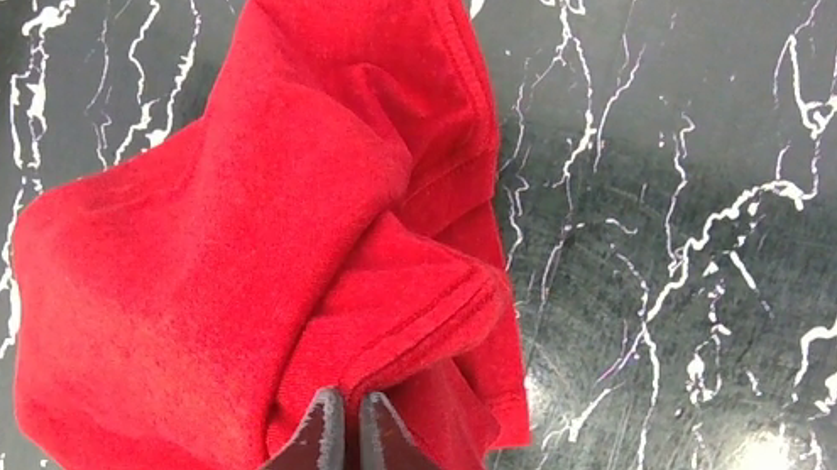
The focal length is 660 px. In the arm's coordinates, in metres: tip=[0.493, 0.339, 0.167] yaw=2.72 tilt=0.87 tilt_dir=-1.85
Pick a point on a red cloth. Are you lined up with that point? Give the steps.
Red cloth: pixel (303, 244)
Going straight down, the gripper lands at: (414, 356)
Error right in the picture ≈ -0.014 m
Error up in the picture ≈ 0.038 m
Picture right, in the arm's axes = (cos(yaw), sin(yaw)) = (cos(2.72), sin(2.72)) = (-0.912, 0.409)
Picture up, in the arm's axes = (-sin(yaw), cos(yaw)) = (-0.409, -0.912)
Move = error right × picture right + error up × picture up = -0.014 × (-0.912, 0.409) + 0.038 × (-0.409, -0.912) = (-0.003, -0.040) m
Goal = tip + move = (0.493, 0.339) + (-0.003, -0.040) = (0.490, 0.299) m
Length of the move = √((-0.003)² + (-0.040)²) = 0.040 m
Lined up (within 0.02 m)? 0.040 ≥ 0.02, so no
